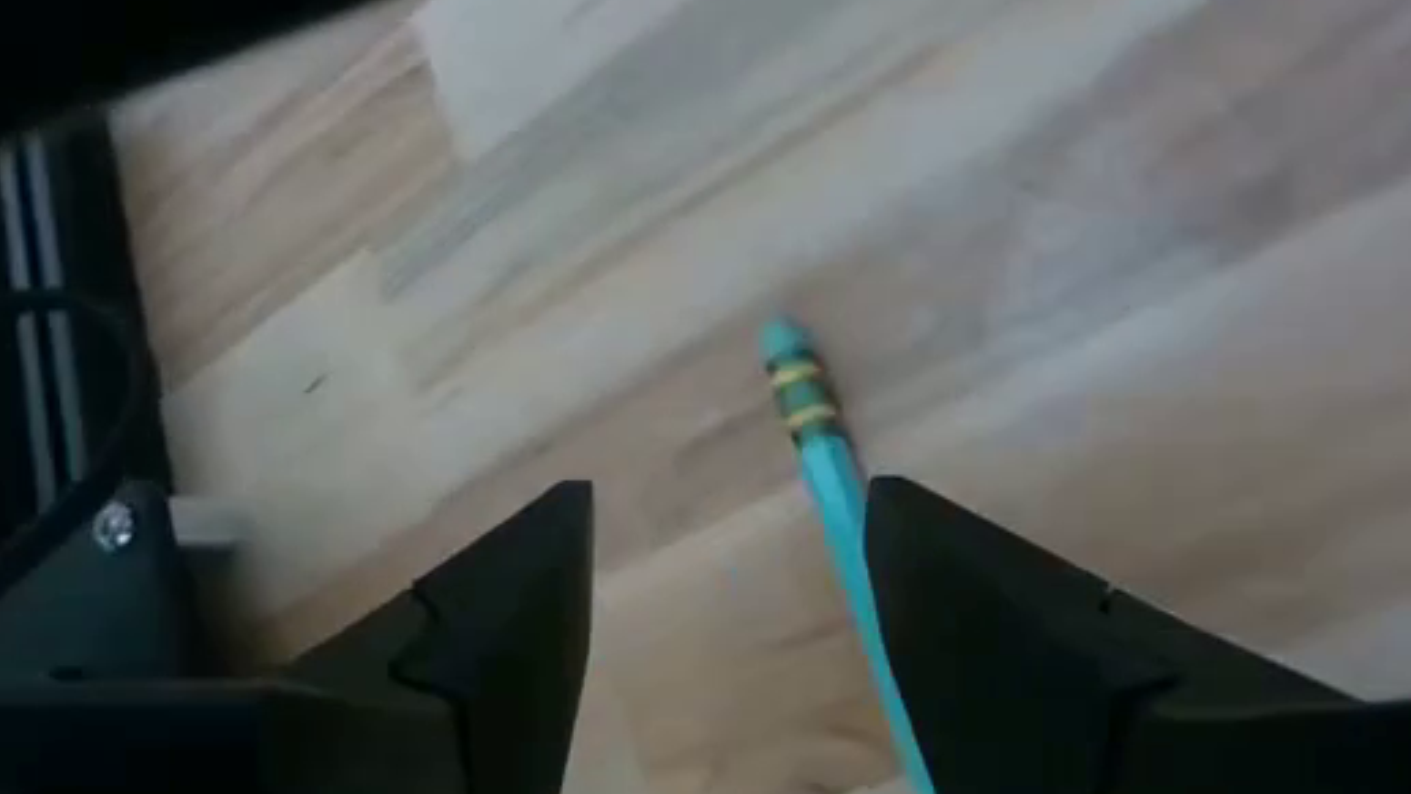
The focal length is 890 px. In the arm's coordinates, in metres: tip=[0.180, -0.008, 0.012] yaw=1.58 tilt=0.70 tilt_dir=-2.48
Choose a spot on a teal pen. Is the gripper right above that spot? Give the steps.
Teal pen: at (828, 459)
Going straight down, the gripper lands at: (813, 525)
Error right in the image ≈ 0.004 m
Error up in the image ≈ 0.009 m
Image right, in the arm's axes = (cos(yaw), sin(yaw)) = (cos(1.58), sin(1.58)) = (-0.009, 1.000)
Image up, in the arm's axes = (-sin(yaw), cos(yaw)) = (-1.000, -0.009)
Move = error right × image right + error up × image up = 0.004 × (-0.009, 1.000) + 0.009 × (-1.000, -0.009) = (-0.009, 0.004) m
Goal = tip + move = (0.180, -0.008) + (-0.009, 0.004) = (0.171, -0.004) m
Length of the move = √((-0.009)² + 0.004²) = 0.010 m
Lined up (within 0.02 m)? 0.010 < 0.02, so yes
